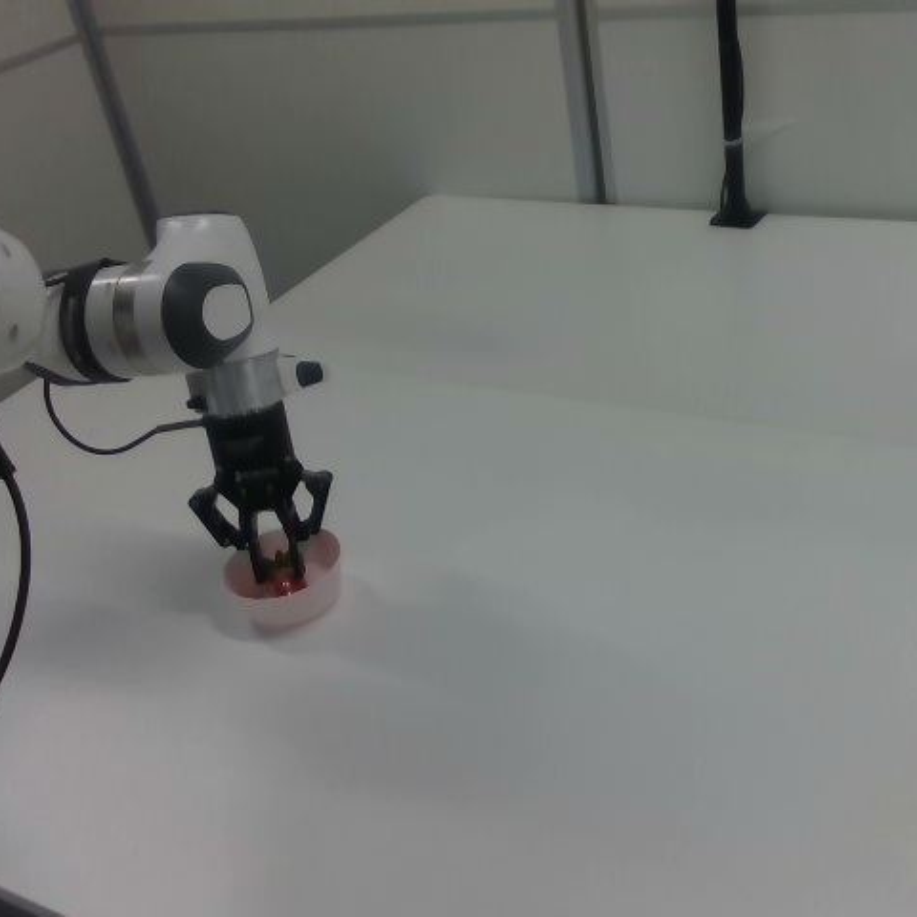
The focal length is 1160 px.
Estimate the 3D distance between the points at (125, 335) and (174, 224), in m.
0.123
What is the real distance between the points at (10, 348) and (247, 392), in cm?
31.5
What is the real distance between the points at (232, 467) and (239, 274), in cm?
18.1
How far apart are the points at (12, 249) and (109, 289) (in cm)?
20.3
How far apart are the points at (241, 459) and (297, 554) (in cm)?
11.8
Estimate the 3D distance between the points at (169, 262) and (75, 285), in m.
0.082
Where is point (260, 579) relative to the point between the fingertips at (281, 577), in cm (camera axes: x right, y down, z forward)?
-1.8, 0.1, -1.2
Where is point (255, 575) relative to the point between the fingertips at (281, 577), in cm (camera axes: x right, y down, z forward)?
-2.4, -0.3, -1.0
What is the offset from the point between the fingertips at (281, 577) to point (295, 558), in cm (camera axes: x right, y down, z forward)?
1.7, -2.1, -1.6
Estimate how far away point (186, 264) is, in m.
0.973
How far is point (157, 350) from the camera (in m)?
0.955
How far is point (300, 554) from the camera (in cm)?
114.6
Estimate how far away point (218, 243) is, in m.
1.021
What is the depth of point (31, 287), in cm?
76.2
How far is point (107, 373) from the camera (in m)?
0.987
